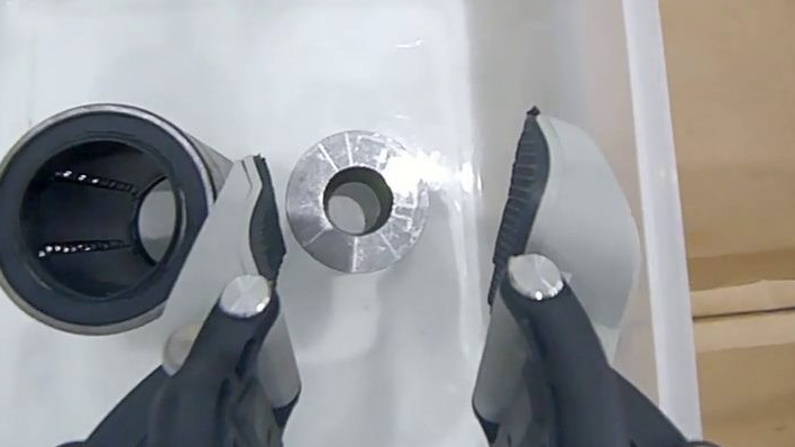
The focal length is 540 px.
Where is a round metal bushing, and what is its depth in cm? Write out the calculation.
Location: (356, 199)
Edge pixels: (356, 130), (356, 272)
Apparent size = 272 - 130 = 142 px
Physical size ≈ 3.8 cm
Depth = focal length × physical size / apparent size = 540 × 3.8 / 142 = 14.5 cm
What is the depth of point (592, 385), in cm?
7.3
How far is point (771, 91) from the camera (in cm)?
21.5
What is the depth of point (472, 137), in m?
0.200
